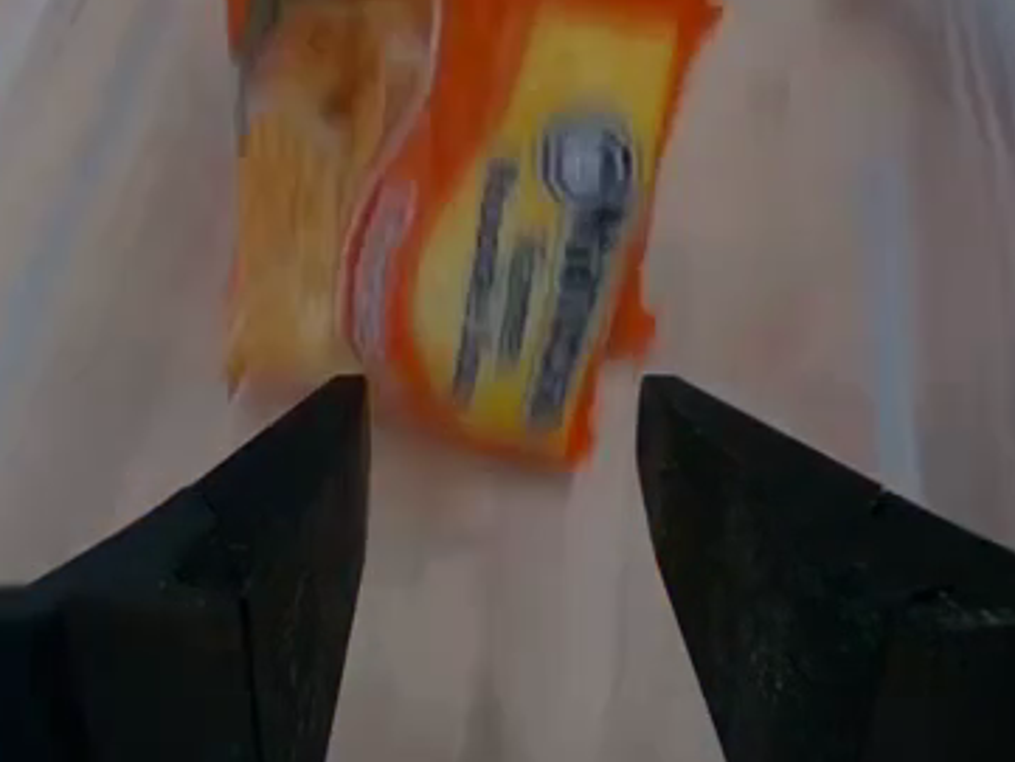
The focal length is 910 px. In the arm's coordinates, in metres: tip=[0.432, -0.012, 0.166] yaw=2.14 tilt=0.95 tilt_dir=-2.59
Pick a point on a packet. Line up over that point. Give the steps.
Packet: at (473, 217)
Spot straight below the gripper: (462, 686)
Gap right in the image ~ 0.000 m
Gap up in the image ~ 0.081 m
Image right, in the arm's axes = (cos(yaw), sin(yaw)) = (cos(2.14), sin(2.14)) = (-0.539, 0.842)
Image up, in the arm's axes = (-sin(yaw), cos(yaw)) = (-0.842, -0.539)
Move = gap right * image right + gap up * image up = 0.000 * (-0.539, 0.842) + 0.081 * (-0.842, -0.539) = (-0.068, -0.044) m
New position = tip + move = (0.432, -0.012) + (-0.068, -0.044) = (0.364, -0.056) m
Distance to move = sqrt((-0.068)**2 + (-0.044)**2) = 0.081 m
Lined up before moving (within 0.02 m)? 0.081 >= 0.02, so no
